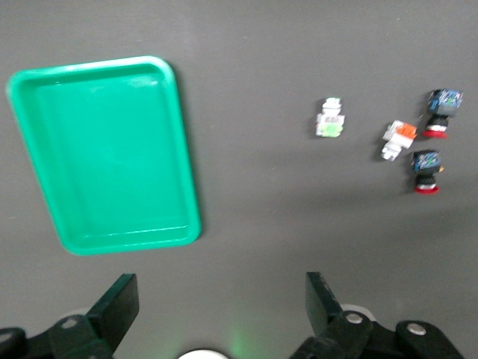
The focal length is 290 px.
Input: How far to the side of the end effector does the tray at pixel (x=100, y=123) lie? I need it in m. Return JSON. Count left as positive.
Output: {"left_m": 0.234}
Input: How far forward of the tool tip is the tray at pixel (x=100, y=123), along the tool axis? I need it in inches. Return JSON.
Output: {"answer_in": 13.7}
